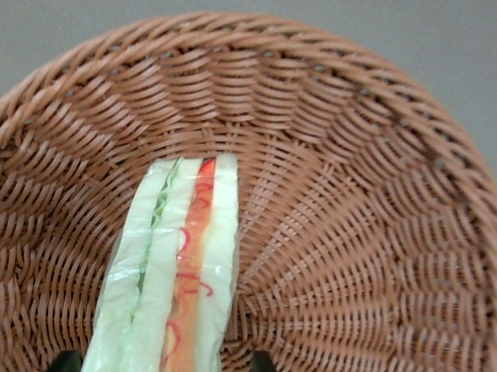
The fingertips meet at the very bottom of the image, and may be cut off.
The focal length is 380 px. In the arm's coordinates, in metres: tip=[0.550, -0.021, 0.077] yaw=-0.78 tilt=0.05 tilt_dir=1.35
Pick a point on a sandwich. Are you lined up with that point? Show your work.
Sandwich: pixel (165, 327)
Where the gripper would land: (167, 364)
Offset right in the image: about 0.002 m
Offset up in the image: about 0.026 m
Image right, in the arm's axes = (cos(yaw), sin(yaw)) = (cos(-0.78), sin(-0.78)) = (0.711, -0.703)
Image up, in the arm's axes = (-sin(yaw), cos(yaw)) = (0.703, 0.711)
Move = offset right * image right + offset up * image up = 0.002 * (0.711, -0.703) + 0.026 * (0.703, 0.711) = (0.020, 0.017) m
Target = tip + move = (0.550, -0.021) + (0.020, 0.017) = (0.570, -0.004) m
Distance to move = sqrt(0.020^2 + 0.017^2) = 0.026 m
Lined up (within 0.02 m)? 0.026 >= 0.02, so no
